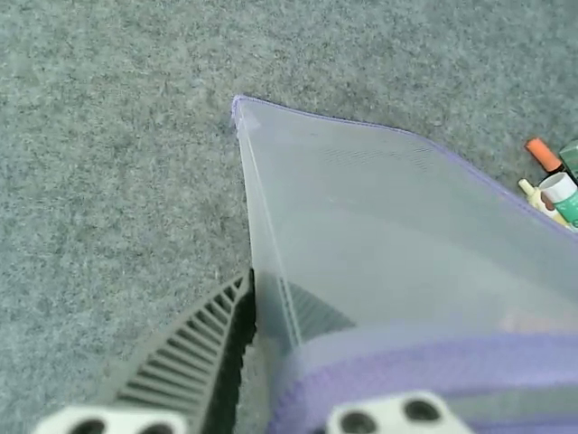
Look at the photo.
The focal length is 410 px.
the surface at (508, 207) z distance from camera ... 26.6 cm.
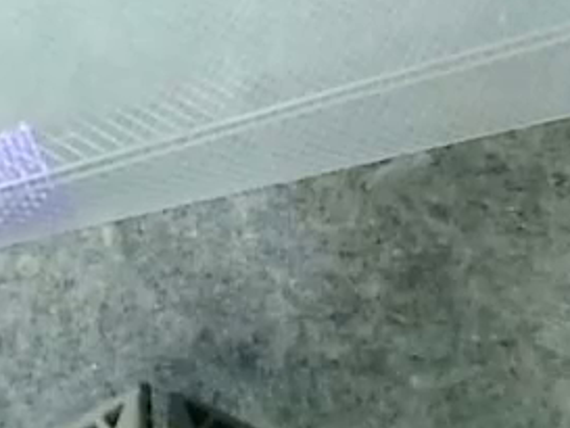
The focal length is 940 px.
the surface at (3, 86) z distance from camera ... 17.0 cm.
